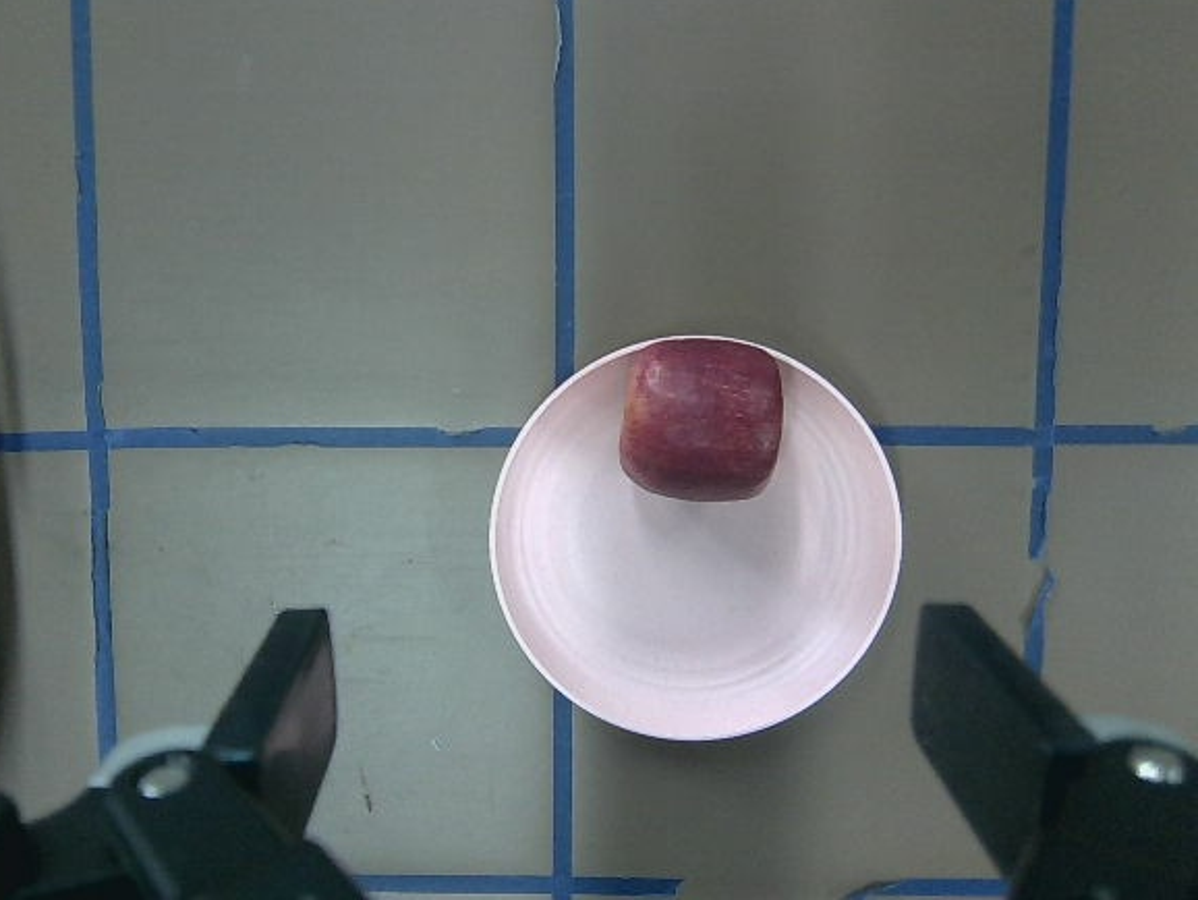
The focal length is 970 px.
Measured across, the apple comes to 6cm.
The scene depth at the plate is 48cm.
